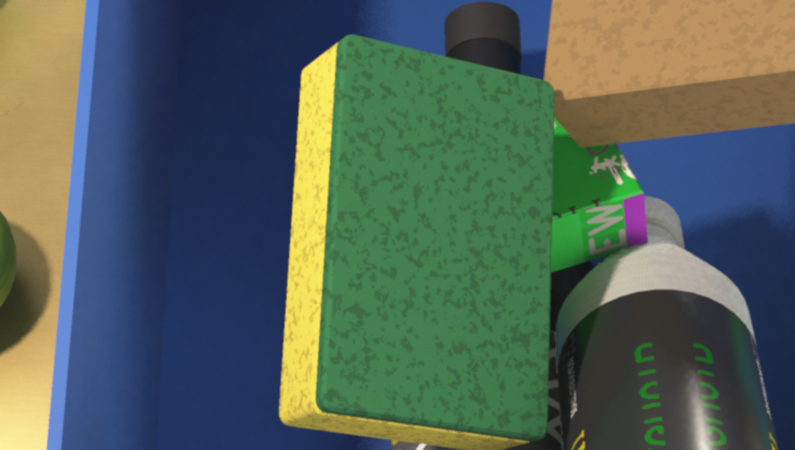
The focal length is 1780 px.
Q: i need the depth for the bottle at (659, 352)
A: approx. 53 centimetres
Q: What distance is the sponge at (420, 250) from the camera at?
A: approx. 52 centimetres
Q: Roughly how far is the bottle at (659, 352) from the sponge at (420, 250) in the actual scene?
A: approx. 8 centimetres
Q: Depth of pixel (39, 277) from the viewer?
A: approx. 70 centimetres
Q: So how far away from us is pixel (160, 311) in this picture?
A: approx. 68 centimetres
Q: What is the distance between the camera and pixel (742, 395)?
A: approx. 52 centimetres
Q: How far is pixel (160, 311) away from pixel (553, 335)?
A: approx. 16 centimetres
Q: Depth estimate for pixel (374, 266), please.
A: approx. 51 centimetres
